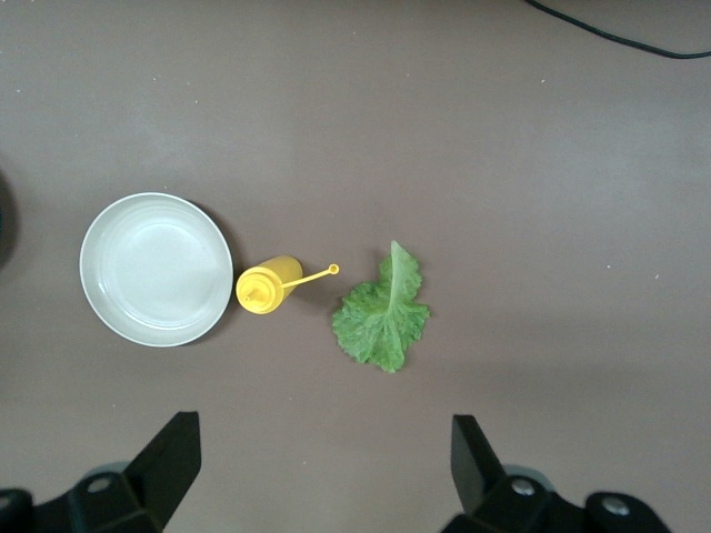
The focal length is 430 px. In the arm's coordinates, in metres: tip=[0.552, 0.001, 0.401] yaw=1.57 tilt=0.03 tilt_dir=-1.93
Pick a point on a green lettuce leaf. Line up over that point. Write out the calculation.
Green lettuce leaf: at (379, 321)
Going straight down, the gripper lands at: (356, 281)
Gap right in the image: about 0.029 m
Gap up in the image: about -0.047 m
Image right, in the arm's axes = (cos(yaw), sin(yaw)) = (cos(1.57), sin(1.57)) = (0.001, 1.000)
Image up, in the arm's axes = (-sin(yaw), cos(yaw)) = (-1.000, 0.001)
Move = gap right * image right + gap up * image up = 0.029 * (0.001, 1.000) + (-0.047) * (-1.000, 0.001) = (0.047, 0.029) m
New position = tip + move = (0.552, 0.001) + (0.047, 0.029) = (0.599, 0.030) m
Distance to move = sqrt(0.047^2 + 0.029^2) = 0.055 m
Lined up already (within 0.02 m)? 0.055 >= 0.02, so no
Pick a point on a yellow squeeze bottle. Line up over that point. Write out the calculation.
Yellow squeeze bottle: at (264, 285)
Going straight down, the gripper lands at: (356, 281)
Gap right in the image: about -0.084 m
Gap up in the image: about 0.018 m
Image right, in the arm's axes = (cos(yaw), sin(yaw)) = (cos(1.57), sin(1.57)) = (0.001, 1.000)
Image up, in the arm's axes = (-sin(yaw), cos(yaw)) = (-1.000, 0.001)
Move = gap right * image right + gap up * image up = -0.084 * (0.001, 1.000) + 0.018 * (-1.000, 0.001) = (-0.018, -0.084) m
New position = tip + move = (0.552, 0.001) + (-0.018, -0.084) = (0.534, -0.083) m
Distance to move = sqrt((-0.018)^2 + (-0.084)^2) = 0.086 m
Lined up already (within 0.02 m)? 0.086 >= 0.02, so no
